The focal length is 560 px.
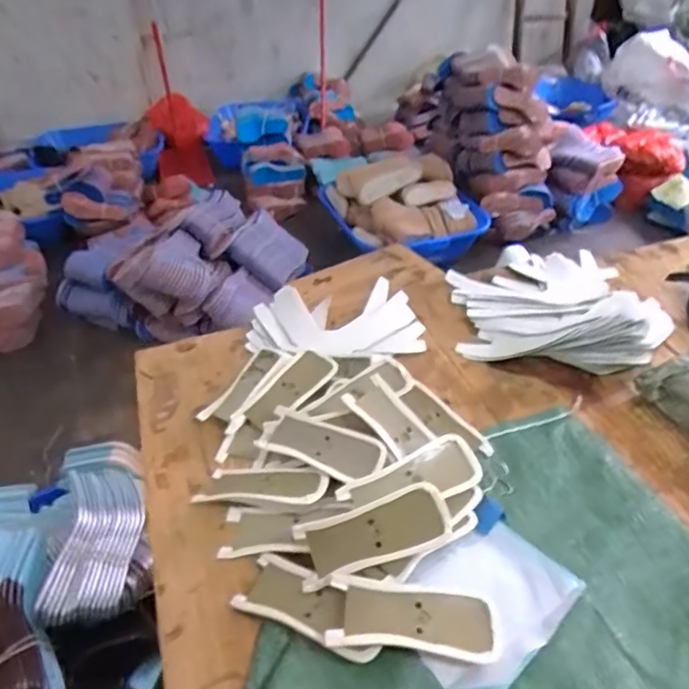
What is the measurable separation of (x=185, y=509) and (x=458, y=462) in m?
0.248

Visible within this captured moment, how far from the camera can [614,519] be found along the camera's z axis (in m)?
0.494

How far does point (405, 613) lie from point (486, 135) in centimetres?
206.6

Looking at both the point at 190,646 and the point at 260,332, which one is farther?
the point at 260,332

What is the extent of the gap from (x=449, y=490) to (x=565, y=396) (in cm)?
21.8

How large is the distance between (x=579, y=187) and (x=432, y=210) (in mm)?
693

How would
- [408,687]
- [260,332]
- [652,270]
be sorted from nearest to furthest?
[408,687]
[260,332]
[652,270]

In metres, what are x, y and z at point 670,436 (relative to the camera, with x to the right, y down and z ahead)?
(0.326, 0.091, 0.571)

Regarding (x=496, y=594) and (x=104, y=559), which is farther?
(x=104, y=559)

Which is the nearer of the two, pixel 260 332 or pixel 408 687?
pixel 408 687

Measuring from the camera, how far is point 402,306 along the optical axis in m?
0.723

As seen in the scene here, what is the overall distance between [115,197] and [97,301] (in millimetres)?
503

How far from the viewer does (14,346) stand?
1.730 metres

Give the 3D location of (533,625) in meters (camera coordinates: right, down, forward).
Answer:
(0.140, 0.208, 0.425)

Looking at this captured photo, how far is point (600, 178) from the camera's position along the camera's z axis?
7.501ft

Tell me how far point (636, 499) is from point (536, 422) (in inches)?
4.44

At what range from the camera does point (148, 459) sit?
1.832ft

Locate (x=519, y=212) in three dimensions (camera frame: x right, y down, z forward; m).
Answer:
(0.687, -0.521, 2.209)

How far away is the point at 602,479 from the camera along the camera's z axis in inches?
20.60

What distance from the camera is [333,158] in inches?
109.36

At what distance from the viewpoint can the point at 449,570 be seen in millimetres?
464

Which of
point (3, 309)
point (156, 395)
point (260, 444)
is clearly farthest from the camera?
point (3, 309)

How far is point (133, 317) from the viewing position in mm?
1743
